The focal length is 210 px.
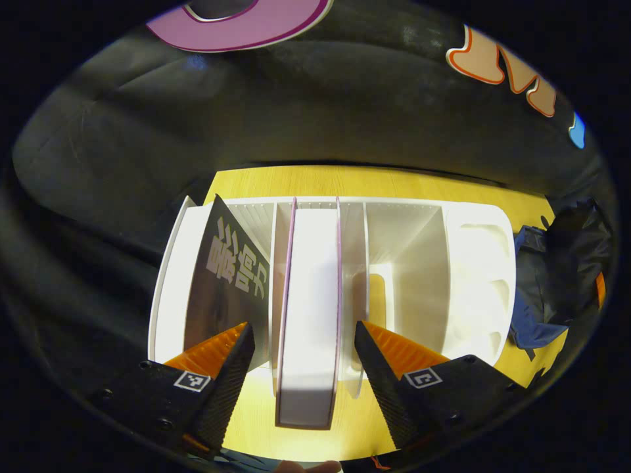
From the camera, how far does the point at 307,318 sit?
0.10 metres

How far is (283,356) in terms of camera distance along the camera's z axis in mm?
90

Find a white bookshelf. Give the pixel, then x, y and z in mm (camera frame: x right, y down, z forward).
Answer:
(474,276), at (164, 45, 167)

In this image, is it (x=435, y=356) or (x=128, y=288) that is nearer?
(x=435, y=356)

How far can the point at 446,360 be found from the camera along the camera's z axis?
6.9 centimetres

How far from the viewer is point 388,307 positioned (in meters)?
0.31

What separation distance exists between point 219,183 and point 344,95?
13.66 inches

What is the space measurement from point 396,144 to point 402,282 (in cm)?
26.9

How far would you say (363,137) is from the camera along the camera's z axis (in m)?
0.33

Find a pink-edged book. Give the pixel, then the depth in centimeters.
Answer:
[309,295], 10.7 centimeters

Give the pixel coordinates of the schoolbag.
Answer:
(565, 263)

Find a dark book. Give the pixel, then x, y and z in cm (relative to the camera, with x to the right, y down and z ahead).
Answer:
(227, 276), at (-6.7, 3.4, 14.8)

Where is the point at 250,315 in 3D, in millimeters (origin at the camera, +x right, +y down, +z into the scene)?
(-63, 88, 187)

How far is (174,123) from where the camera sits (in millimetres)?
260

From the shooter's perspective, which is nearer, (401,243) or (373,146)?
(401,243)

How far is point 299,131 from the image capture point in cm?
32.1

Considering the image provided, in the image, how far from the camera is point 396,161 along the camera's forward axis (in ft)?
1.28

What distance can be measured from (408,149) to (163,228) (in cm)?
60.3

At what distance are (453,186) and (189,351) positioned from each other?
57.5cm

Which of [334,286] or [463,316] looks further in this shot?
[463,316]

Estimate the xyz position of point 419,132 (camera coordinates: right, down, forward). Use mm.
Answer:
(177, -199, 284)
